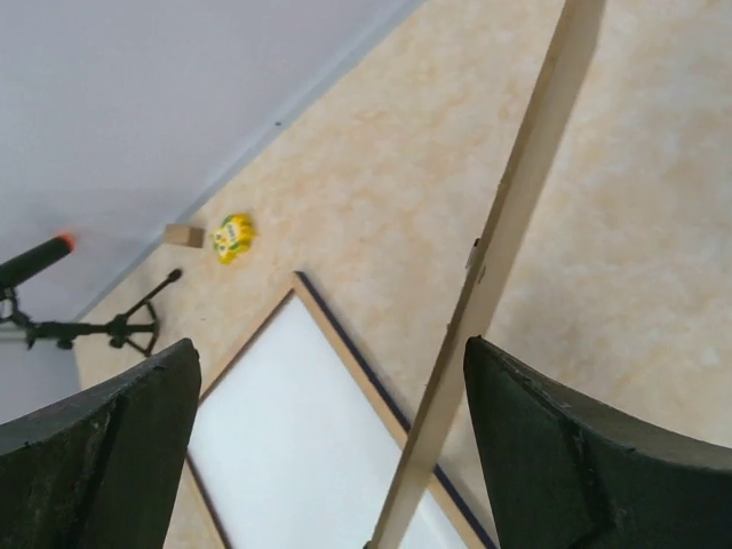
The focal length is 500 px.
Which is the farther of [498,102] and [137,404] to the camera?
[498,102]

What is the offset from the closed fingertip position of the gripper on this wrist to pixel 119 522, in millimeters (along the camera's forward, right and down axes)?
(-59, -36, 25)

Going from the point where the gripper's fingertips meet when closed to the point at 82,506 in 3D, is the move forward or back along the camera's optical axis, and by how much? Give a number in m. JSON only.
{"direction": "back", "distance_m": 0.072}

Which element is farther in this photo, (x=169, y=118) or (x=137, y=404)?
(x=169, y=118)

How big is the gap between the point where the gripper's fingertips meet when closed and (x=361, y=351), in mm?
426

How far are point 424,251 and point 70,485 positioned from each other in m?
0.481

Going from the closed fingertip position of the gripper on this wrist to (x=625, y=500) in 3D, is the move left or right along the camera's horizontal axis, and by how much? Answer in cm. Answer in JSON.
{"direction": "right", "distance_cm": 4.5}

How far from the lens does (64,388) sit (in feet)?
3.054

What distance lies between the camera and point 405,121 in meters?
0.567

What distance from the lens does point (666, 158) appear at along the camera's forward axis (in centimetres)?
42.4

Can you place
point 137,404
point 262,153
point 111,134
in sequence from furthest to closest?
point 262,153, point 111,134, point 137,404

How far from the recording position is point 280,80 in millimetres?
632

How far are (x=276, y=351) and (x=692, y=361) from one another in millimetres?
447

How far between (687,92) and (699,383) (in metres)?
0.239

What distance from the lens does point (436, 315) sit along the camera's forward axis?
524 mm

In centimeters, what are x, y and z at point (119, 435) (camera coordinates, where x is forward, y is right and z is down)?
(8.9, -4.6, 3.0)

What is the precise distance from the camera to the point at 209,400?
69.9 centimetres

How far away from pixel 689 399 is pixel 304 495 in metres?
0.418

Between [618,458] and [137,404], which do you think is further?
[137,404]

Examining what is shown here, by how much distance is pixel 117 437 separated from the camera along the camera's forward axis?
0.291ft

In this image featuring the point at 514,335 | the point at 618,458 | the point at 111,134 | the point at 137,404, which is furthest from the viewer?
the point at 111,134

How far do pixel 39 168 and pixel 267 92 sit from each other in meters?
0.306

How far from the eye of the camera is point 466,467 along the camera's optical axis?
0.491m

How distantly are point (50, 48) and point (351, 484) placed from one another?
1.838 feet

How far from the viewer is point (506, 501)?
0.112 m

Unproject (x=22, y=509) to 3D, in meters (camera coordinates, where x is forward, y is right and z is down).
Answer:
(0.062, -0.045, 0.031)

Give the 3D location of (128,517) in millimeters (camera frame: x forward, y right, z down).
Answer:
(94, -46, 48)
